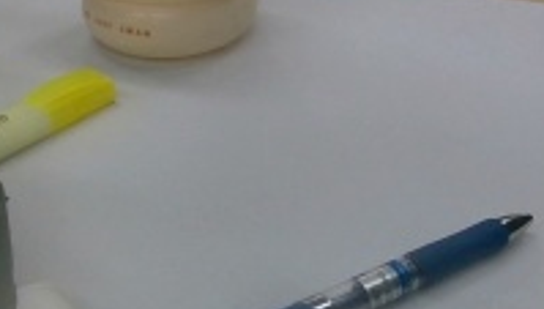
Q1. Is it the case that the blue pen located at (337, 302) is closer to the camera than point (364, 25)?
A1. Yes

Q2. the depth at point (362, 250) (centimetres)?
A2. Roughly 21.2 centimetres

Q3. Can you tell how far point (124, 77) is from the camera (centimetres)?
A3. Roughly 31.0 centimetres

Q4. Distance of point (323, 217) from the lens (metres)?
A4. Roughly 0.225 metres

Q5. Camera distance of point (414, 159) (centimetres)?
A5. Roughly 25.6 centimetres

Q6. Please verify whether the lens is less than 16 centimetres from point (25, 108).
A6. No

